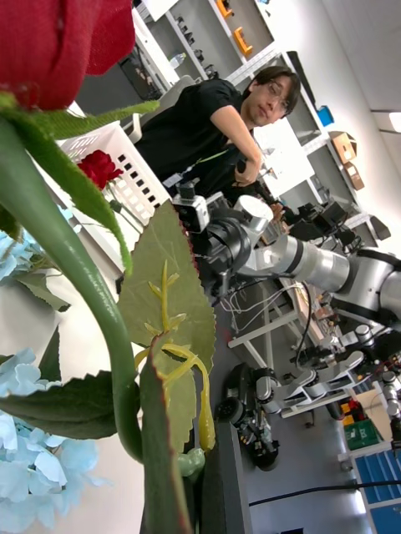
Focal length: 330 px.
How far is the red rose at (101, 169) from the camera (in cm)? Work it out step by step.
Physical size ≈ 7.4 cm
Opposite edges: (88, 154), (110, 180)
Size in pixels = sqrt((110 - 88)^2 + (180 - 154)^2) = 34 px
Depth = focal length * physical size / size in pixels = 330 * 7.4 / 34 = 71.8 cm
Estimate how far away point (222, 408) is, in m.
2.272
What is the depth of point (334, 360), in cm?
226.2
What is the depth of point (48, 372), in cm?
35.6
